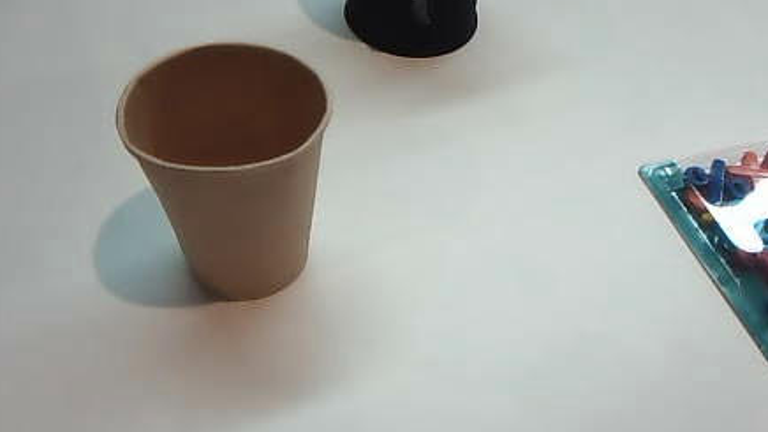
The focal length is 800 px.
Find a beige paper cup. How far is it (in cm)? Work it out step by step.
Location: (222, 122)
Endpoints: (188, 50), (304, 262)
Apparent size = sqrt((304 - 188)^2 + (262 - 50)^2) = 242 px
True size ≈ 10.1 cm
Distance = focal length * true size / apparent size = 800 * 10.1 / 242 = 33.4 cm
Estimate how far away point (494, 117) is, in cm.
45.2
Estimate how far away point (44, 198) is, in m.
0.376
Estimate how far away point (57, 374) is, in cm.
31.9
